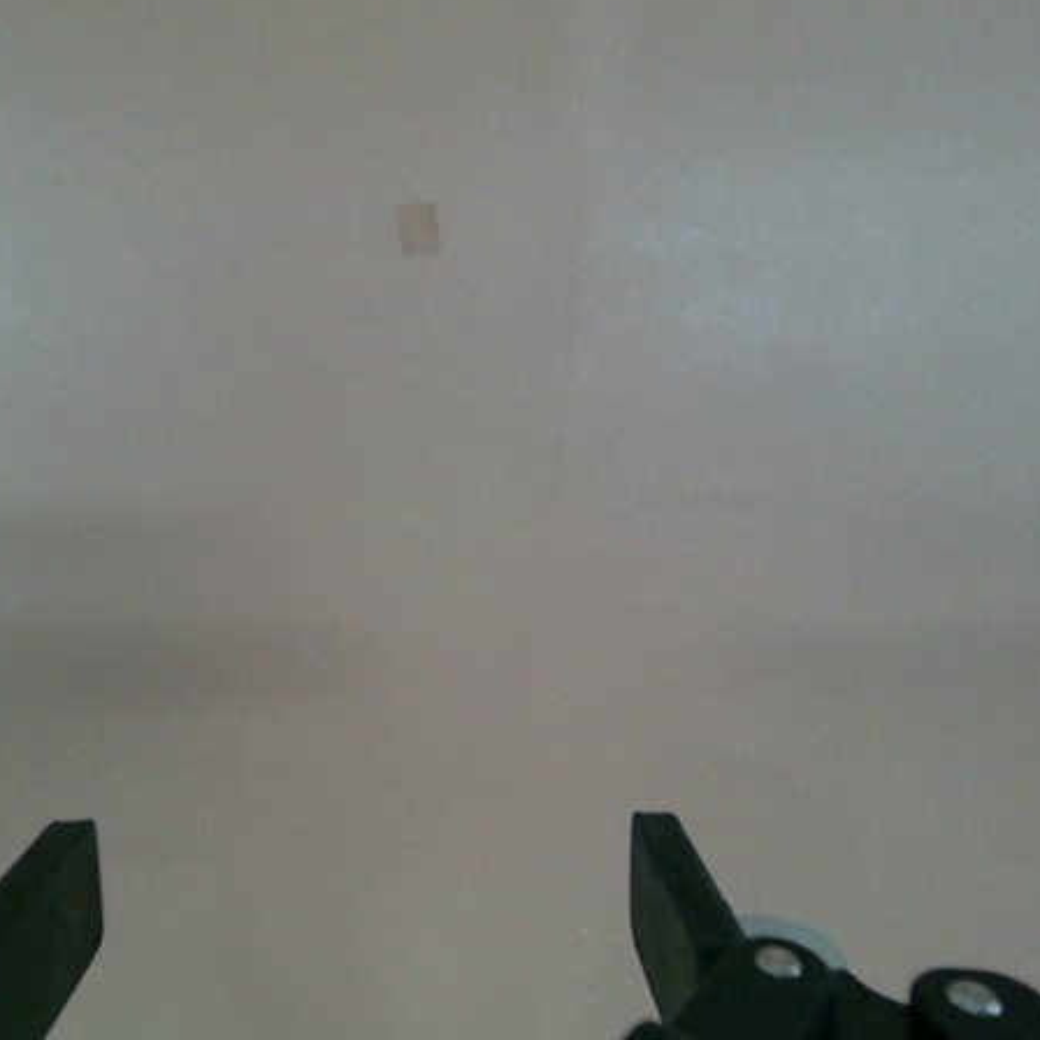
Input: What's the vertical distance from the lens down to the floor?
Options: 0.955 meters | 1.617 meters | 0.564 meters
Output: 0.564 meters
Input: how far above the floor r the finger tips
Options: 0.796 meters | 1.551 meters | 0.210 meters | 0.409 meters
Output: 0.409 meters
